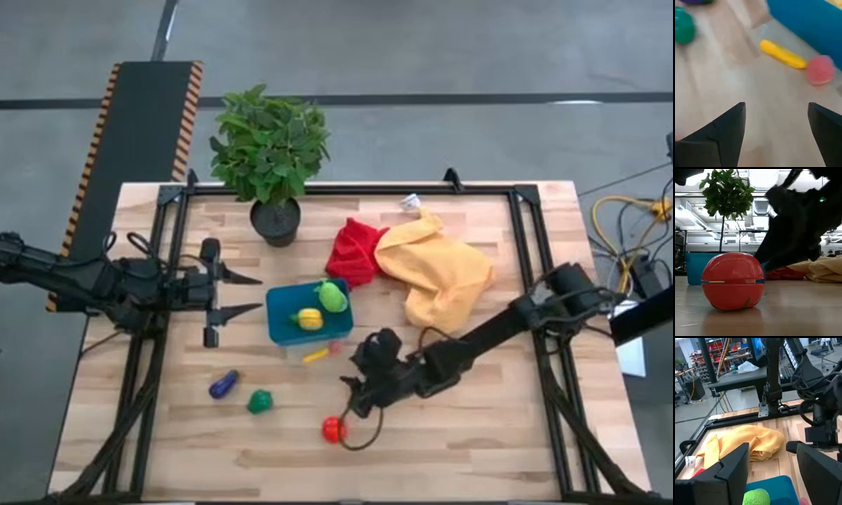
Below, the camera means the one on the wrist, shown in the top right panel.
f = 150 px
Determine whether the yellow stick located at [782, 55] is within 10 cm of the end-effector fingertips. yes
